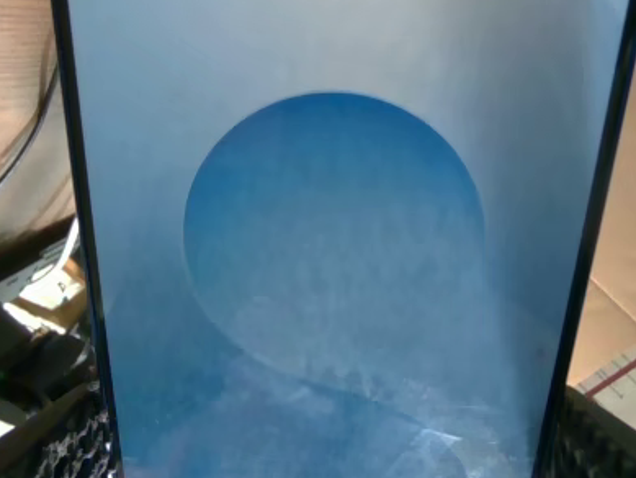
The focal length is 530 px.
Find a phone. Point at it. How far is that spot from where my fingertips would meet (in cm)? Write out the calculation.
Where the fingertips would meet: at (324, 413), depth ≈ 9.5 cm
Phone: at (345, 87), depth ≈ 6.7 cm
Ahead = object depth − fingertip depth = 6.7 − 9.5 = -2.8 cm
Right of the fingertips ≈ 0.3 cm
Down from the fingertips ≈ -5.1 cm
Straight-line distance = √(ahead² + right² + down²) = √((-2.8)² + 0.3² + (-5.1)²) = 5.8 cm
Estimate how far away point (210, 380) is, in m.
0.08
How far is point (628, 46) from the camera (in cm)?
6.5
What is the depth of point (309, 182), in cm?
7.1
